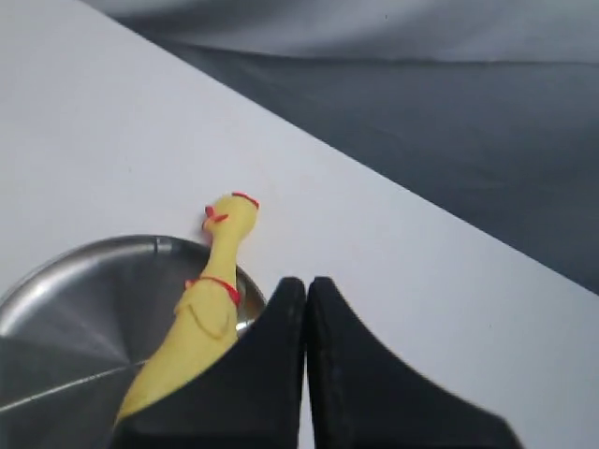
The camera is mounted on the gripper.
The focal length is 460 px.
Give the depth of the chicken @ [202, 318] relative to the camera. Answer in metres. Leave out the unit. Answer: 0.321
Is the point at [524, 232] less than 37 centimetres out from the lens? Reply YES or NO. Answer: NO
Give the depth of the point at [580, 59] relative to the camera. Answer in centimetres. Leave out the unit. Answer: 68.7
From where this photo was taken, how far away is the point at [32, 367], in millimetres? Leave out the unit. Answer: 400
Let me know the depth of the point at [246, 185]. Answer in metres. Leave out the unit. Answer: 0.583
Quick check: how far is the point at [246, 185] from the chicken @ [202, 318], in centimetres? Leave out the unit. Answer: 28.1
